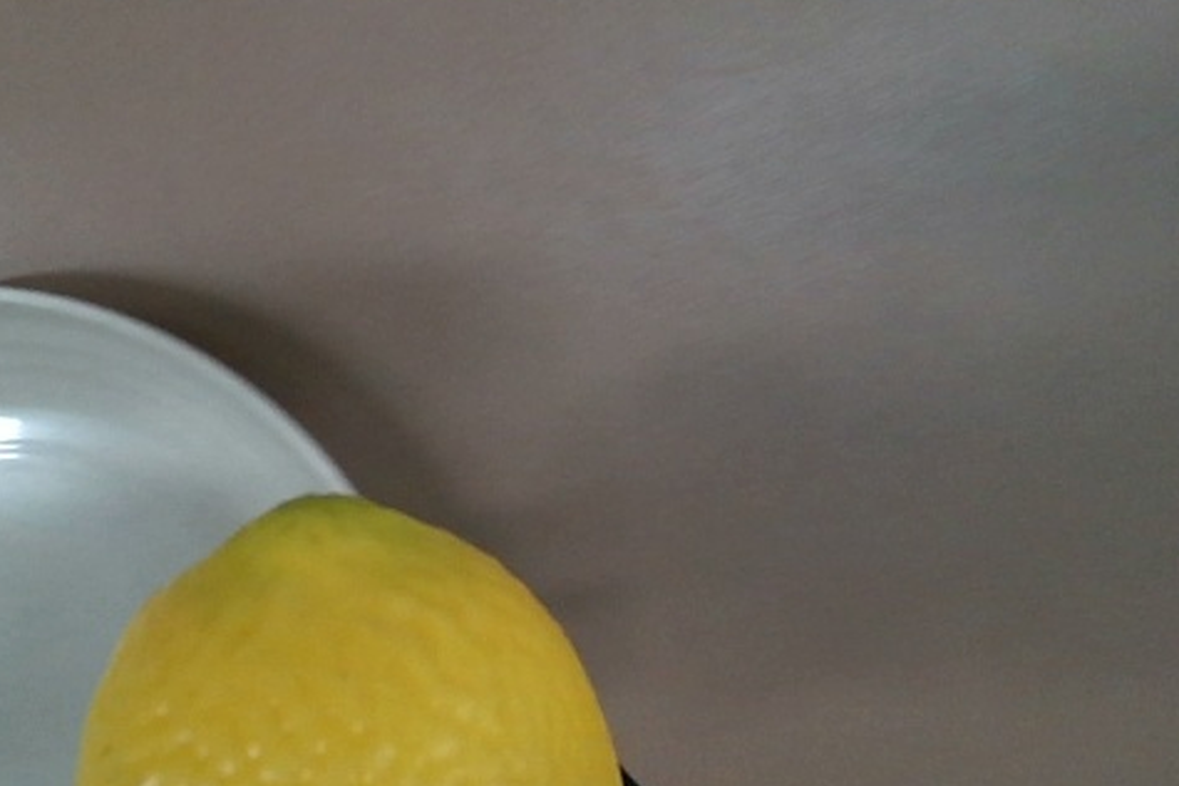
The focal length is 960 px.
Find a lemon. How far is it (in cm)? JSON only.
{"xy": [351, 784], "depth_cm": 9.3}
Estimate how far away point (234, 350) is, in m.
0.222
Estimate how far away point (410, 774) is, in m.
0.094
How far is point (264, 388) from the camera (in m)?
0.222
